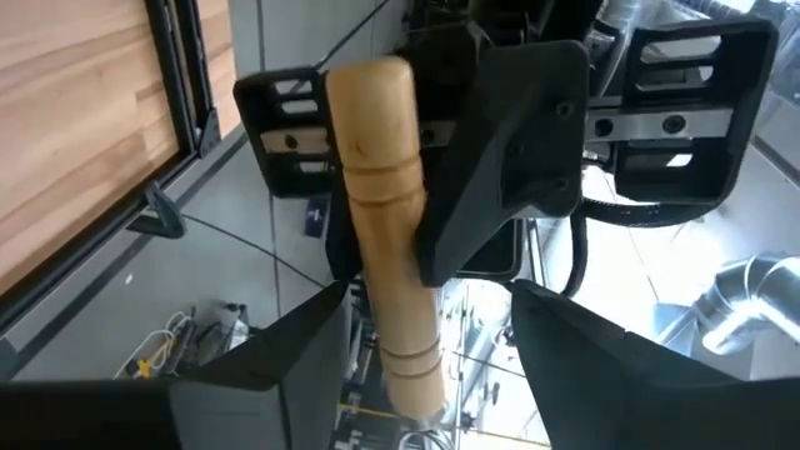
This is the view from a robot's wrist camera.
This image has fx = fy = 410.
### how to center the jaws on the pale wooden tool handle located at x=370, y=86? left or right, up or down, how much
1 inch to the left, 2 inches up.

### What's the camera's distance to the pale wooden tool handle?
3 inches.

